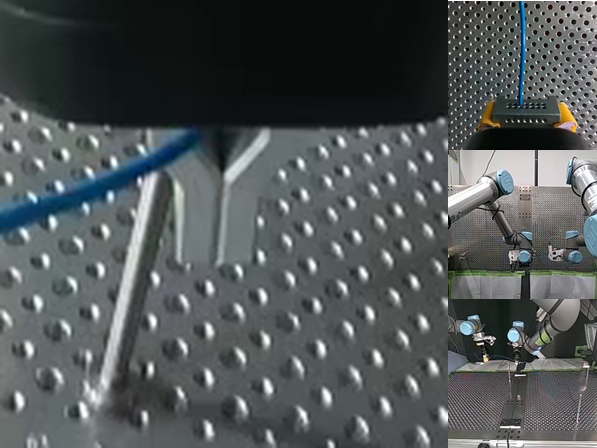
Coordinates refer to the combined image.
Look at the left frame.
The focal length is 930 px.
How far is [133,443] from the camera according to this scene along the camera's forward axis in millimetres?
284

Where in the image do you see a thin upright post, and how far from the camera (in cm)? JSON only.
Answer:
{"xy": [127, 296], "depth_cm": 26.2}

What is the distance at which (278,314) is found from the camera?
337 millimetres

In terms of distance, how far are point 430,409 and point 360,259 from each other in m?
0.07

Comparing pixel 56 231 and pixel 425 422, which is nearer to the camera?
pixel 425 422

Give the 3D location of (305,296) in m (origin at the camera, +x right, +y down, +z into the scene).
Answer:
(0.030, 0.026, 0.345)

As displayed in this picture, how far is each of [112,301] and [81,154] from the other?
0.08 m

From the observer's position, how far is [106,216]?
35.3cm

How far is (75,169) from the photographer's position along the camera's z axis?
36.7cm

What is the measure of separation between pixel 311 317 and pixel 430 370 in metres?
0.04

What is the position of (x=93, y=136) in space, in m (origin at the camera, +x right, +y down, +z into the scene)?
(-0.054, -0.036, 0.384)

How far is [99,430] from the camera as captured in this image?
0.28m

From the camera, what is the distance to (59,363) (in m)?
0.30

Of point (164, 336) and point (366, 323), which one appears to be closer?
point (164, 336)

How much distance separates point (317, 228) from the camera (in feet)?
1.23

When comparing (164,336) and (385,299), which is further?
(385,299)

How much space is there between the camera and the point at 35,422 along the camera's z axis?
0.921 feet

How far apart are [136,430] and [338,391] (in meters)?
0.07
